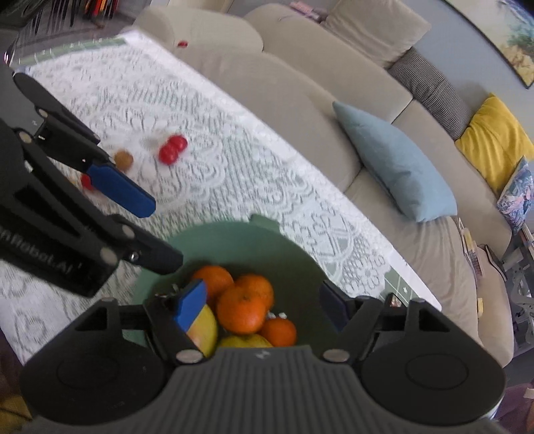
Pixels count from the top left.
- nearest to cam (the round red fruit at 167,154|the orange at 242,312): orange
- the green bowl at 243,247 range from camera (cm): 25
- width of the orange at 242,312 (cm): 4
